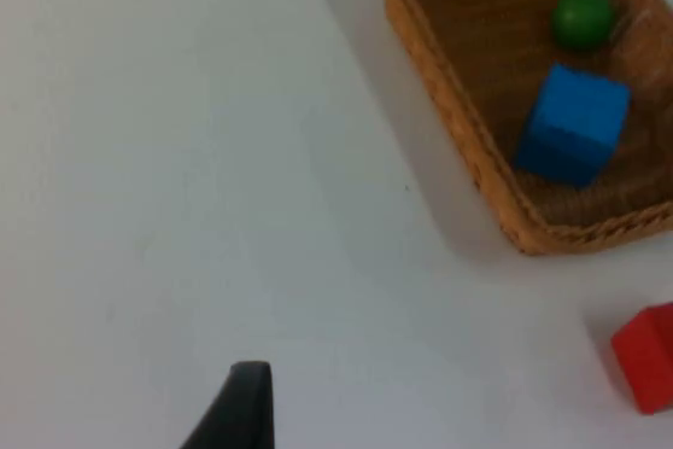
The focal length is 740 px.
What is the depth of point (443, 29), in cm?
56.7
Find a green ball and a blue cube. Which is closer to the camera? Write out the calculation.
Green ball: at (585, 13), depth ≈ 53.1 cm
Blue cube: at (572, 130), depth ≈ 45.3 cm
Depths: 45.3 < 53.1
Closer to the camera: blue cube
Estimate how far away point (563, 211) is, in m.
0.49
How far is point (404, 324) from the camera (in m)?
0.46
